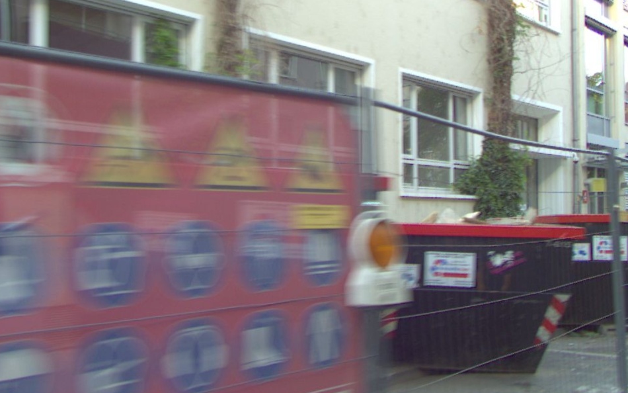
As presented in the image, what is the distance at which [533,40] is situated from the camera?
15.4m

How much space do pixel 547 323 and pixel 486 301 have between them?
3903 mm

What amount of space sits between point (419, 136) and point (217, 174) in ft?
34.1

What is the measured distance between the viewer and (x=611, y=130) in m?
19.2

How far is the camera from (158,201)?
200cm

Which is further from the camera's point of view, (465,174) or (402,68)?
(465,174)

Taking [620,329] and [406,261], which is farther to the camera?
[620,329]

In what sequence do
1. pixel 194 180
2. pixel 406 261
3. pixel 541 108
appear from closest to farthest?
pixel 194 180
pixel 406 261
pixel 541 108

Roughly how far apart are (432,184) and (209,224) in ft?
42.3

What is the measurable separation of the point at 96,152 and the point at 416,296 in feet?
15.6

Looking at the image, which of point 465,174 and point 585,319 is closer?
point 585,319

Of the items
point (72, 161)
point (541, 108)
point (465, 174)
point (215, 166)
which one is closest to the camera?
point (72, 161)

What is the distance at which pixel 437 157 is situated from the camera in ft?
47.9

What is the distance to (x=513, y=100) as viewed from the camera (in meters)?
13.9

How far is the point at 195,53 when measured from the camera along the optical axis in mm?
8334

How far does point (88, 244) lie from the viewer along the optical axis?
3484 mm

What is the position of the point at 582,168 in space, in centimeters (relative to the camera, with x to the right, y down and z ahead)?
(640, -65, 1697)

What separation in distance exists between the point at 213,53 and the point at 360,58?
11.7ft

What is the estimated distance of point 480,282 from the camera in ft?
20.1

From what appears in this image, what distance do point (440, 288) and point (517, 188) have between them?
27.5 feet

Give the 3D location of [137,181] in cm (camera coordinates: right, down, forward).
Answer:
(-55, -4, 197)

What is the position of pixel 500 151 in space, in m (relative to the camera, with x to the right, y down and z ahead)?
(3.64, -0.86, 13.69)

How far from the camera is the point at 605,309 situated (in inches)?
375
